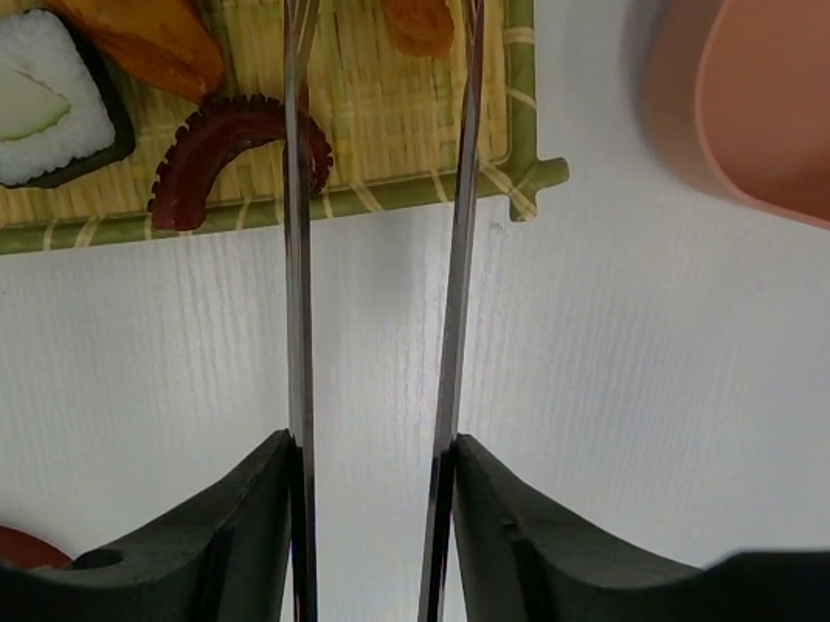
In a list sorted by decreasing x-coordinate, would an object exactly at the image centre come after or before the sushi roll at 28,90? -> before
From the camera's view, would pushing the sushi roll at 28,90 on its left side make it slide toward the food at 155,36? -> yes
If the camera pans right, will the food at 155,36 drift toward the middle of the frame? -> no
